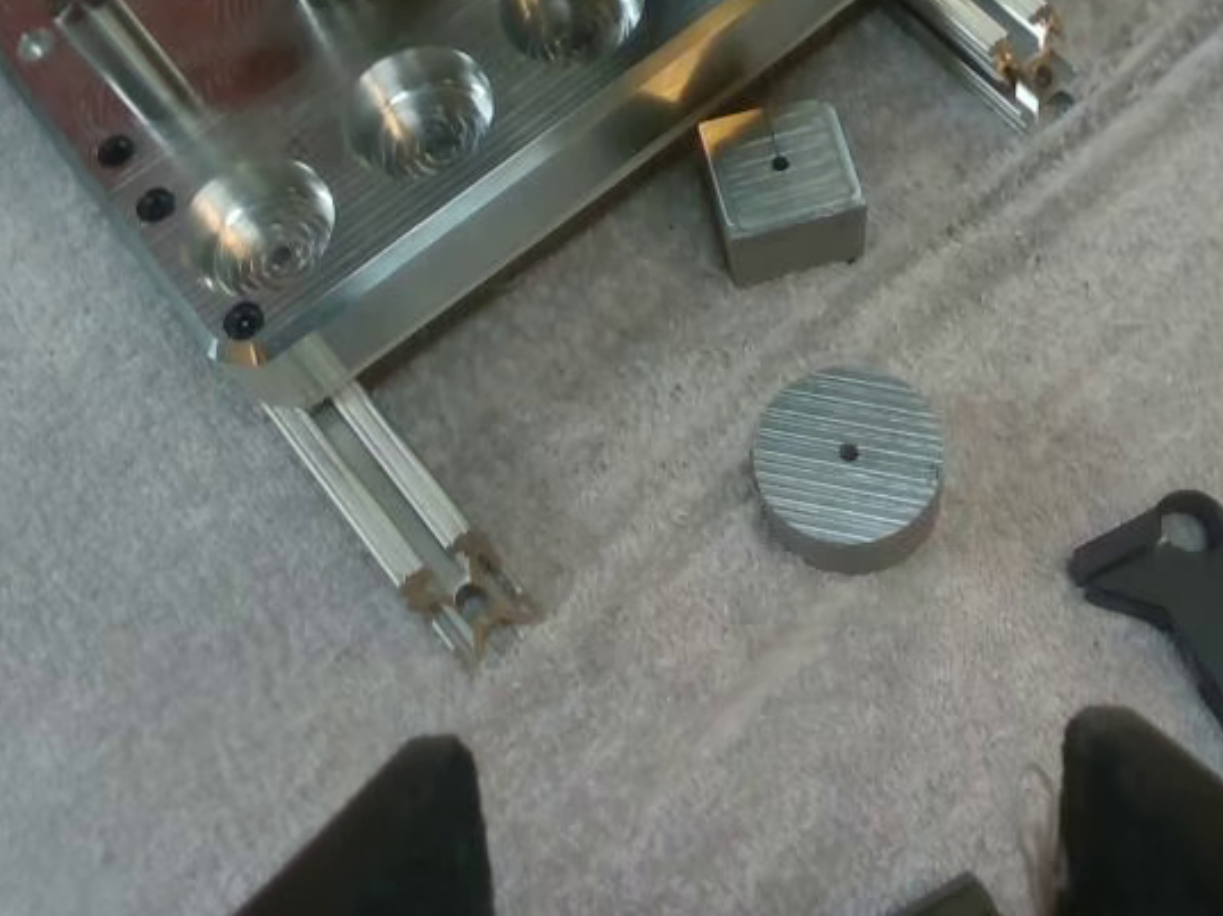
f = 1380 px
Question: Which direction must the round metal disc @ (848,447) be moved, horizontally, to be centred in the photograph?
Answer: left

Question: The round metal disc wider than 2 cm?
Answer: yes

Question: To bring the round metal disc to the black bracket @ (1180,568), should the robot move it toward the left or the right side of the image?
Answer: right

